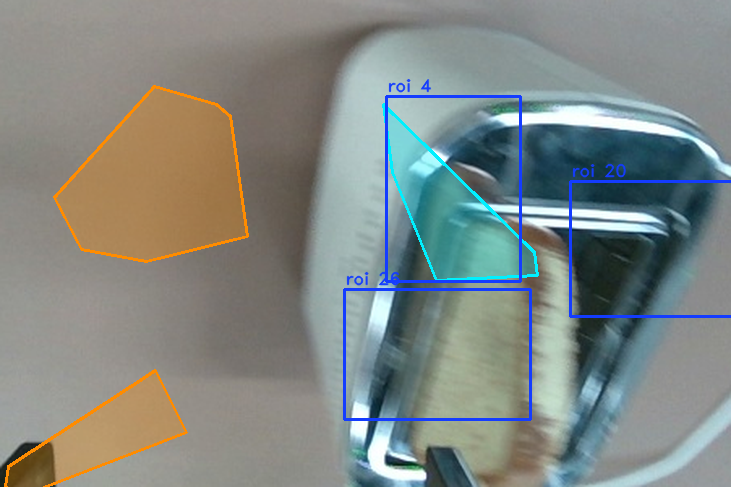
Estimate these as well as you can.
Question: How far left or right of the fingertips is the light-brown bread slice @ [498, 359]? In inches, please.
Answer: Right: 3.8 in

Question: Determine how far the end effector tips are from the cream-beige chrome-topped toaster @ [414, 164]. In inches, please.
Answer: Around 5.9 in

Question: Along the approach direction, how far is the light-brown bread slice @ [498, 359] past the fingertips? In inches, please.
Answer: Around 3.4 in

